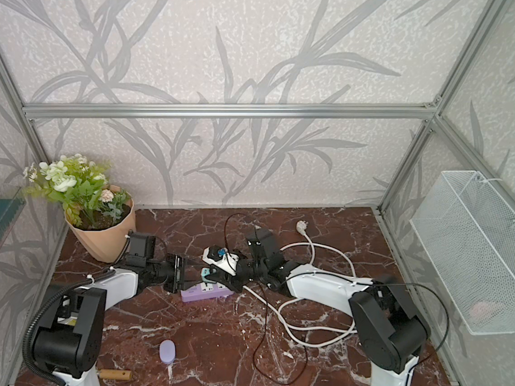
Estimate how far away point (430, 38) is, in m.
0.835
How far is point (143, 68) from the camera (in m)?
0.888
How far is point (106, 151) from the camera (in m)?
1.085
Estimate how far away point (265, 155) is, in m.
1.115
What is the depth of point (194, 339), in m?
0.913
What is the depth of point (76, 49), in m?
0.851
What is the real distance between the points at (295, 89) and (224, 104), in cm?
20.3
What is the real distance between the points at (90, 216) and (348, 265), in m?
0.801
